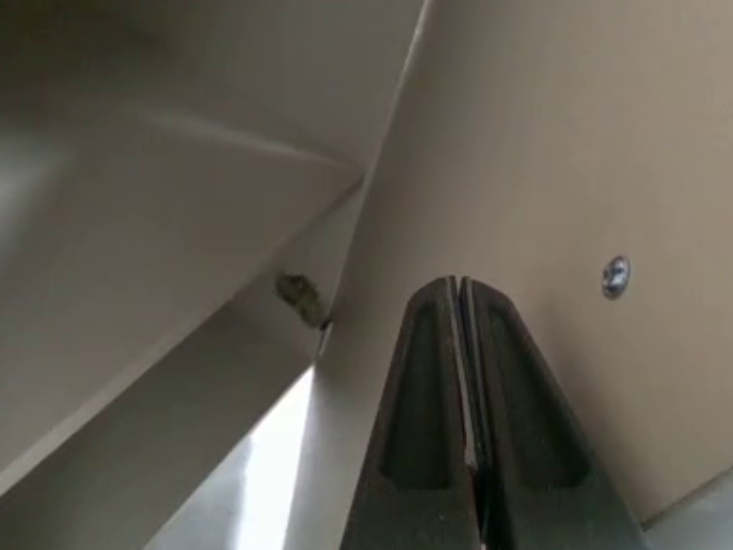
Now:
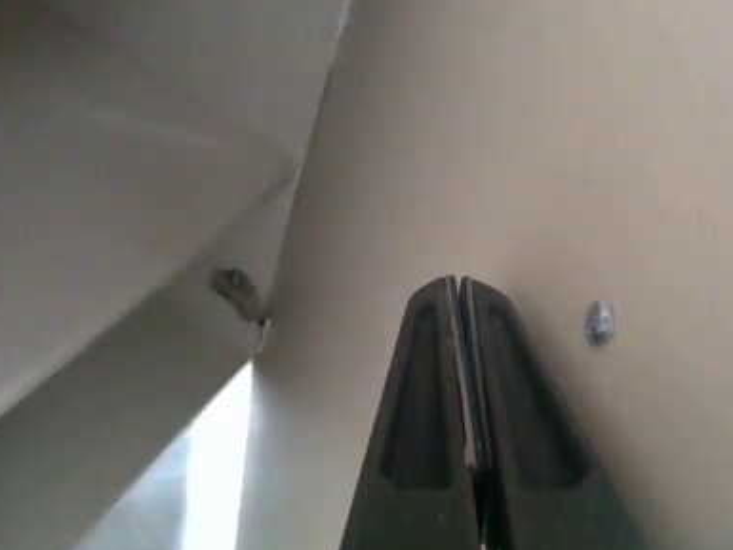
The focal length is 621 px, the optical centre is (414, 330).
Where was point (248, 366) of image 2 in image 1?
[310, 370]
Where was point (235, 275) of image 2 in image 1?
[299, 281]
